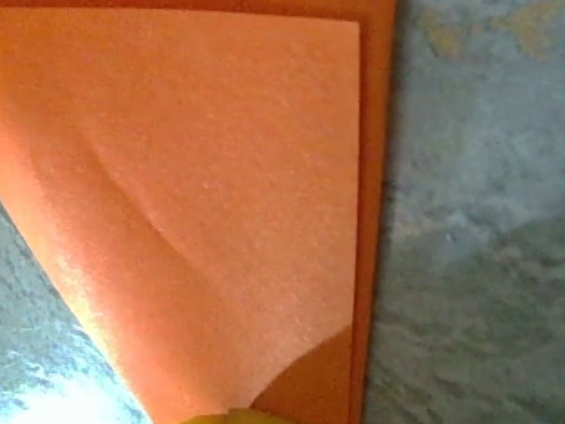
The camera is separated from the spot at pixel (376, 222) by 3 inches.
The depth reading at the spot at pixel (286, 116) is 3 inches.
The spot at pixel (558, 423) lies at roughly 3 inches from the camera.
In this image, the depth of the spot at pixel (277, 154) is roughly 3 inches.
